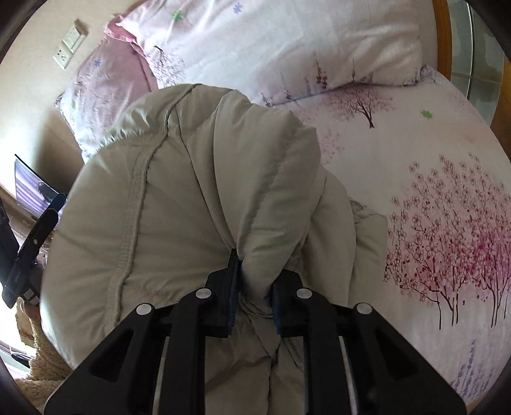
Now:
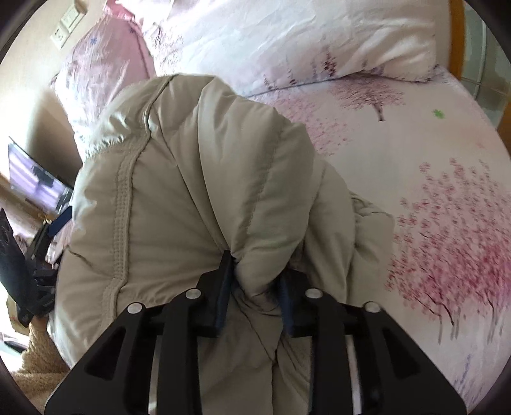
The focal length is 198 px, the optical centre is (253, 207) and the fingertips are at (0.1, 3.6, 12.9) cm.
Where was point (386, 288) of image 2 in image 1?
[382, 279]
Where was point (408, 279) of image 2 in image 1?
[403, 270]
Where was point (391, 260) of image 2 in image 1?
[386, 254]
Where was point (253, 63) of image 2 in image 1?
[251, 82]
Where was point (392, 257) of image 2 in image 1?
[386, 252]
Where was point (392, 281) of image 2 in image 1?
[387, 272]
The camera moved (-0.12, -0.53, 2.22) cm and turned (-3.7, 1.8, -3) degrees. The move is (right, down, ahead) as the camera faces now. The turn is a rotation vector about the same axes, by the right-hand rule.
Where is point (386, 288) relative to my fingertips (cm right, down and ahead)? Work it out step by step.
Match in image 1: (382, 279)
Lens distortion: too large to triangulate
Depth by eye ≈ 12.1 cm
Right of the camera ≈ 10.5 cm
Down from the camera ≈ 6.4 cm
From the fingertips = (right, down, depth) − fingertips = (10.5, 6.4, 12.1) − (0.1, 3.6, 12.9) = (10.4, 2.8, -0.8) cm
Between the fingers? no
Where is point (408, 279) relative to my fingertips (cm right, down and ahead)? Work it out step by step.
Match in image 1: (403, 270)
Lens distortion: too large to triangulate
Depth by eye ≈ 11.6 cm
Right of the camera ≈ 12.6 cm
Down from the camera ≈ 5.9 cm
From the fingertips = (right, down, depth) − fingertips = (12.6, 5.9, 11.6) − (0.1, 3.6, 12.9) = (12.5, 2.3, -1.3) cm
Between the fingers? no
